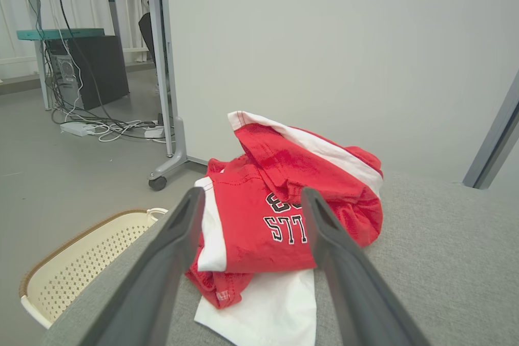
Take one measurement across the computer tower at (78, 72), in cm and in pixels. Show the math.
Actual size: about 50.9 cm
Edges: (53, 77), (124, 65)
Size in the image = sqrt((124 - 53)^2 + (77 - 65)^2) = 72 px
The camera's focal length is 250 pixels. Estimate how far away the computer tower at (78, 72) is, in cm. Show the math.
Depth = focal length * actual size / size in the image = 250 * 50.9 / 72 = 176.7 cm
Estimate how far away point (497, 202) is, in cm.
36.6
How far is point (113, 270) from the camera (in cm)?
24.3
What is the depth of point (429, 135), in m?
0.65
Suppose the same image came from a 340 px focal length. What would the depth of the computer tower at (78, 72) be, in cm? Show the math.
Depth = focal length * actual size / size in the image = 340 * 50.9 / 72 = 240.4 cm
